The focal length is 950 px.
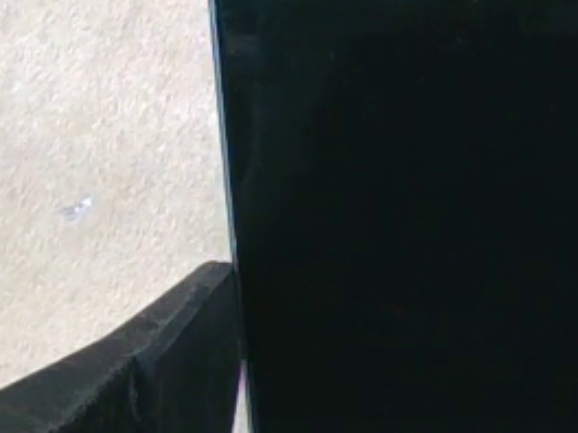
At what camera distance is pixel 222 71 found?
0.446 feet

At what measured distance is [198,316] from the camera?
0.13m

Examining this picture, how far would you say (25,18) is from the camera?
207 mm

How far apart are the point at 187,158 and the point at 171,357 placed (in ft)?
0.28

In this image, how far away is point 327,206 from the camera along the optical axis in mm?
138

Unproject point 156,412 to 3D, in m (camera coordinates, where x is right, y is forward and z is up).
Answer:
(-0.014, 0.109, -0.021)

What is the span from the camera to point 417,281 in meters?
0.14

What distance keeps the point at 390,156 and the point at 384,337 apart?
0.03m

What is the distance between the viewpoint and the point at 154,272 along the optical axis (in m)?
0.20

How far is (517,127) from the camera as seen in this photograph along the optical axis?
127 millimetres

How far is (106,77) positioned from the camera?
20.1 centimetres

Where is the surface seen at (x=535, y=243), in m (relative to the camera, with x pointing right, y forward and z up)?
(0.035, 0.132, -0.004)

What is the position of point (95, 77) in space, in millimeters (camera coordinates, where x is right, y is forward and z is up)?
(-38, 202, 28)

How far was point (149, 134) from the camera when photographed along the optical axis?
0.650ft
